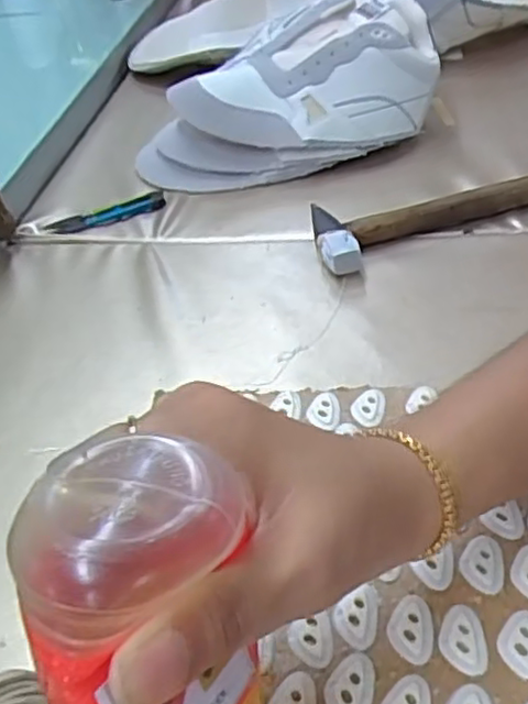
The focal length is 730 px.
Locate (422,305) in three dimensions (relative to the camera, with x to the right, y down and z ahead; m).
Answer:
(0.104, -0.031, 0.472)

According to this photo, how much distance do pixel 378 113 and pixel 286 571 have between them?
19.88 inches

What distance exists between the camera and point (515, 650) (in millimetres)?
271

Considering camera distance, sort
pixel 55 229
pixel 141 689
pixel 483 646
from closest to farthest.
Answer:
pixel 141 689 → pixel 483 646 → pixel 55 229

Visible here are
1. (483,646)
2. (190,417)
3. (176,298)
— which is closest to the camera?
(190,417)

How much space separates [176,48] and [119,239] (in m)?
0.348

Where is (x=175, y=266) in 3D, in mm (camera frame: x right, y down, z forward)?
(-65, -63, 537)

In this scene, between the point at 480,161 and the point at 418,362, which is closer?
the point at 418,362

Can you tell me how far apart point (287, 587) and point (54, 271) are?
16.37 inches

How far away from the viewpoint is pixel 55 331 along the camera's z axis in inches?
19.09

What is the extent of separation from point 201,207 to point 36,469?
285 millimetres

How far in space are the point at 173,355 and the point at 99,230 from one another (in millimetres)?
174

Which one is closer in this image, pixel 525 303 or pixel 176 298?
pixel 525 303

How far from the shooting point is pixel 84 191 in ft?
2.077

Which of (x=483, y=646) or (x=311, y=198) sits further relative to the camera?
(x=311, y=198)

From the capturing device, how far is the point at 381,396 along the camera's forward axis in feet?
1.222

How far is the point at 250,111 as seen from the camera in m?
0.597

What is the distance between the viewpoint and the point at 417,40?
61.9 centimetres

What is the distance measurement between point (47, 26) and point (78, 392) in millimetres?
811

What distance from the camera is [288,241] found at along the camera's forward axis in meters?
0.548

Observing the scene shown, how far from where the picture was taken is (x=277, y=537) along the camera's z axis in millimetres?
185

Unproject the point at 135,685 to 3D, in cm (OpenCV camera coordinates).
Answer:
(-2.6, 6.7, 14.9)

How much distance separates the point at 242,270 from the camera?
20.51 inches
